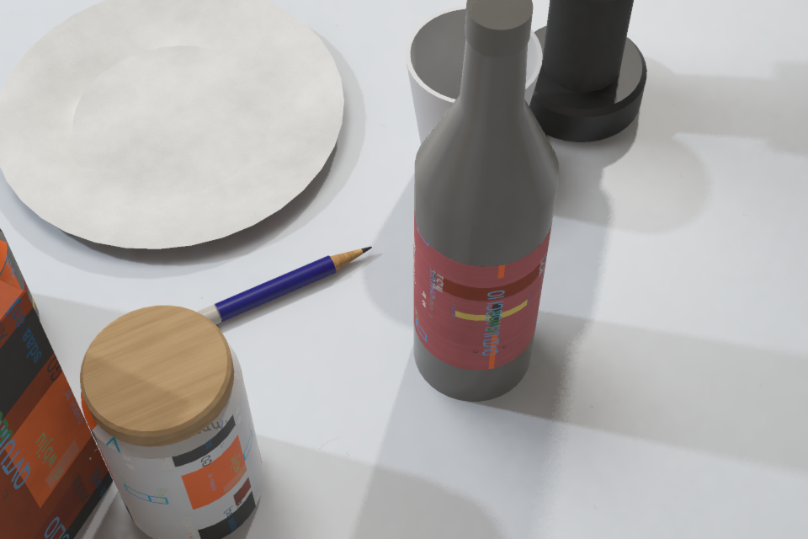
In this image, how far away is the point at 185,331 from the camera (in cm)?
65.2

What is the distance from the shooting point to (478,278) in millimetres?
674

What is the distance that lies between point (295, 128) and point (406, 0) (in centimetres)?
16.3

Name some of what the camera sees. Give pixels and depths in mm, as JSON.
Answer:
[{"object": "plate", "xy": [168, 120], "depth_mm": 916}, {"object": "jar", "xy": [172, 423], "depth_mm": 622}]

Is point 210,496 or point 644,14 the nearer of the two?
point 210,496

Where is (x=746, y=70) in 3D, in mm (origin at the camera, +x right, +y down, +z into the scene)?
(258, -150, 947)

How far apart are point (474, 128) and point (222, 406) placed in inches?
7.47

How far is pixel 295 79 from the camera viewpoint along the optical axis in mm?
929

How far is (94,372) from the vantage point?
63.8cm

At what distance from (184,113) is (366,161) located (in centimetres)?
14.1

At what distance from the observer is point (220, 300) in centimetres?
83.2

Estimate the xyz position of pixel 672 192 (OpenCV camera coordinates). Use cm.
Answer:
(18.9, -5.4, 88.1)

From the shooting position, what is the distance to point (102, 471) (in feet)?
2.422

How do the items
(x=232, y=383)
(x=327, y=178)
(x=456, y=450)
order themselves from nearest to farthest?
(x=232, y=383), (x=456, y=450), (x=327, y=178)

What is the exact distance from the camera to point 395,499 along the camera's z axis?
0.751 metres

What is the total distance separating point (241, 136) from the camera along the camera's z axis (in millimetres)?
907

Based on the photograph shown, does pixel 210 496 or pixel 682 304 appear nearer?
pixel 210 496

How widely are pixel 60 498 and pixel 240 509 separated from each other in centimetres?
10.1
